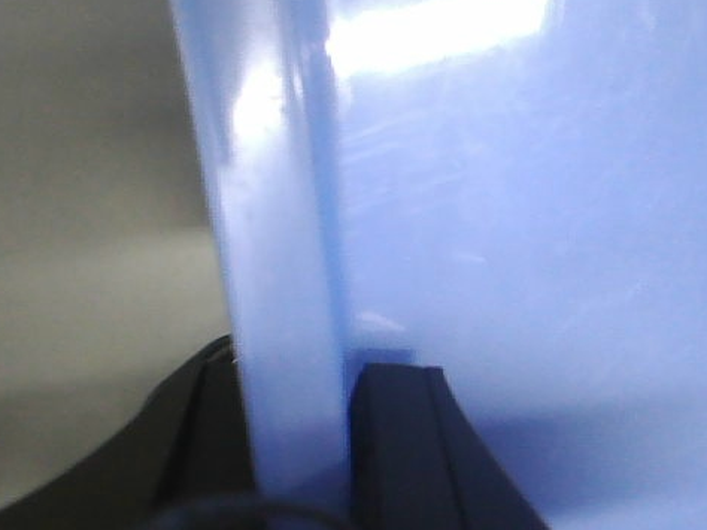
Please compare the spot at pixel <123, 500> and the spot at pixel <645, 35> and say which is nearer to the camera. Use a full sentence.
=> Between the spot at pixel <123, 500> and the spot at pixel <645, 35>, the lens is nearest to the spot at pixel <123, 500>.
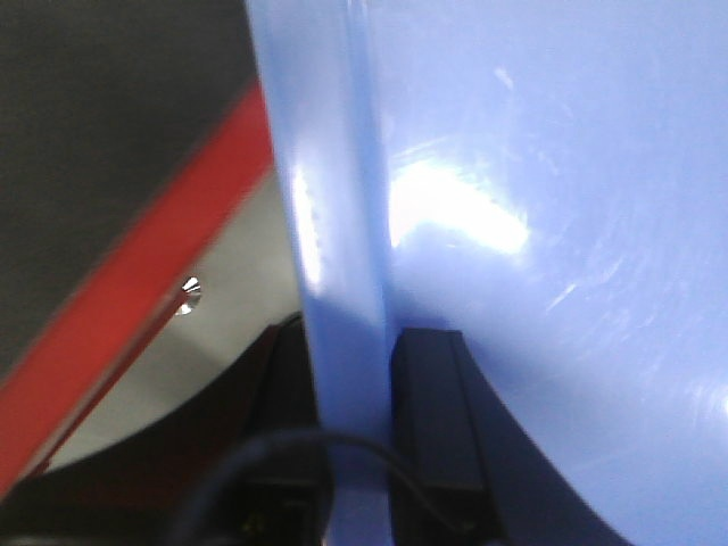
Please compare the spot at pixel <615, 35> and the spot at pixel <59, 228> and say which is nearer to the camera. Use a full sentence.
=> Between the spot at pixel <615, 35> and the spot at pixel <59, 228>, the lens is nearest to the spot at pixel <615, 35>.
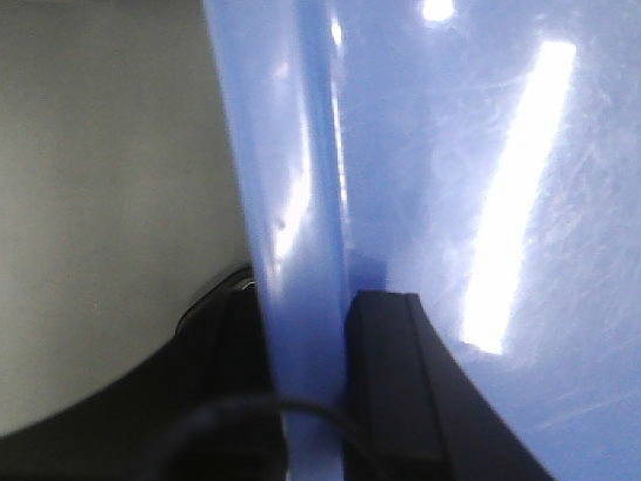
Please compare the spot at pixel <137, 89> and the spot at pixel <314, 373> and say which is nearer to the camera. Use a full sentence.
=> Between the spot at pixel <137, 89> and the spot at pixel <314, 373>, the lens is nearest to the spot at pixel <314, 373>.
